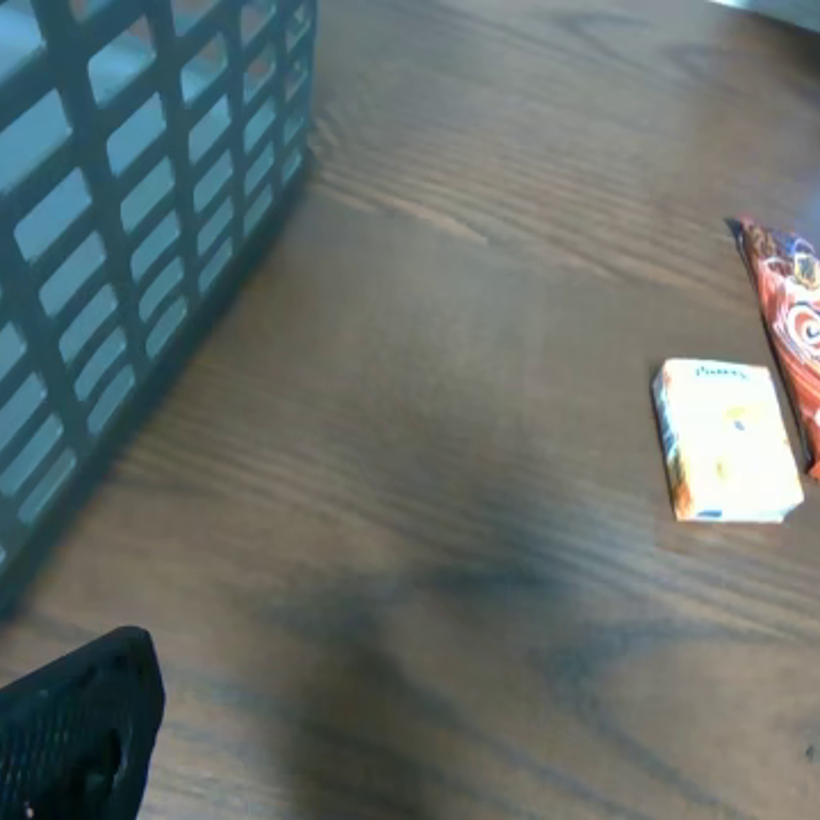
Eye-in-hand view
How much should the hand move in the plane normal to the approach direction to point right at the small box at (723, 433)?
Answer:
right 10 centimeters, down 8 centimeters
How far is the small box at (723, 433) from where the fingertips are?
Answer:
26 centimeters
